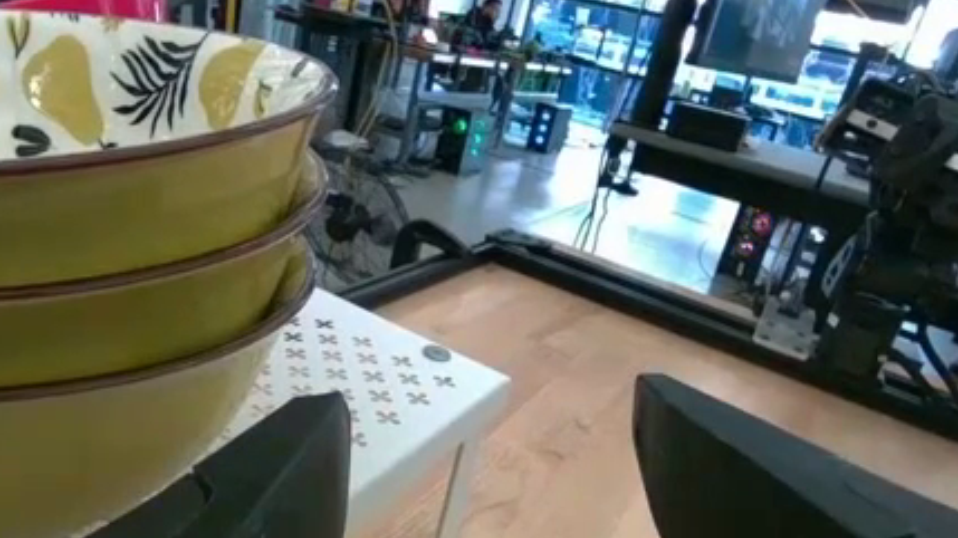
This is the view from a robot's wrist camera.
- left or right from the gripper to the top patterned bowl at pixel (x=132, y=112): left
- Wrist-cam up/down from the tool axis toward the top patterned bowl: up
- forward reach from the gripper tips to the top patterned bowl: 7 cm
